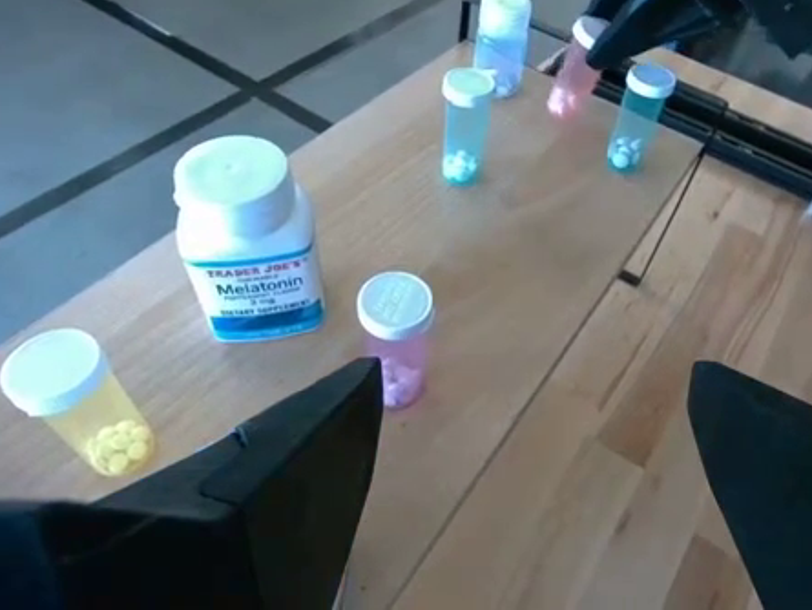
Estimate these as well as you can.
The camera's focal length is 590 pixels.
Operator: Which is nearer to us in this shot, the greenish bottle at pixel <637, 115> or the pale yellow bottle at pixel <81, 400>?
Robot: pale yellow bottle
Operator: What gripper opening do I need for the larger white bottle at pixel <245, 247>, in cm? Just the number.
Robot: 4.9
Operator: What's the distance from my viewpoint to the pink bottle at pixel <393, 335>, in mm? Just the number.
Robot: 205
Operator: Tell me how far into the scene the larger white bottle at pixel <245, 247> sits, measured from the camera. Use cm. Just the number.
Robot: 21.9
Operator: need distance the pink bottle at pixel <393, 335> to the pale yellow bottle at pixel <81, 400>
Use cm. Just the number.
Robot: 9.7
